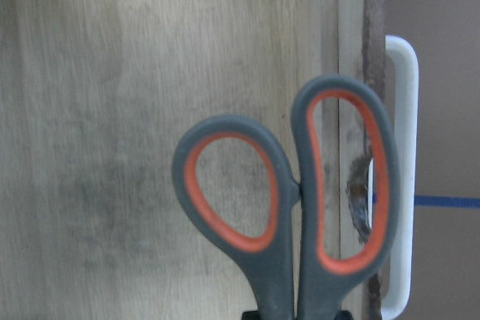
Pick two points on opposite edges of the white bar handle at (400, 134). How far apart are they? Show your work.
Actual size ≈ 16.1 cm
Endpoints: (398, 315), (402, 38)
Size in pixels = √((402 - 398)² + (315 - 38)²) = 277 px
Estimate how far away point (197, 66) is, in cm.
22.2
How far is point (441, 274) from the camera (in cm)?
38.4
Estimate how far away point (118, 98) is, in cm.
21.6
